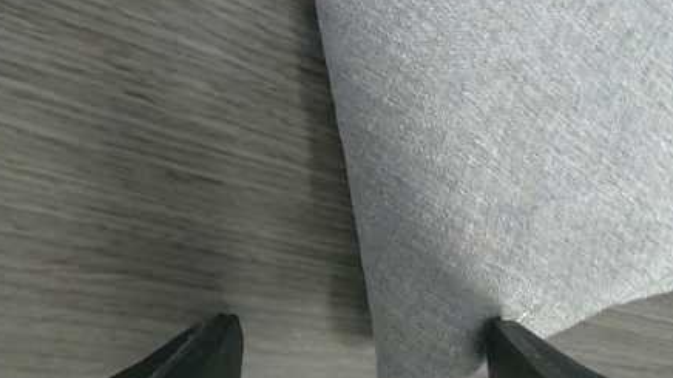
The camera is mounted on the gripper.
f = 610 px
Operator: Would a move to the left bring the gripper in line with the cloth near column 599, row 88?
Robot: No.
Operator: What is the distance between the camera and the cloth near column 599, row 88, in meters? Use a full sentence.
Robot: The distance between the camera and the cloth near column 599, row 88 comes out to 0.170 meters.
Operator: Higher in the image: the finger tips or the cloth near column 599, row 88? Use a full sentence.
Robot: In the image, the cloth near column 599, row 88 appears higher than the finger tips.
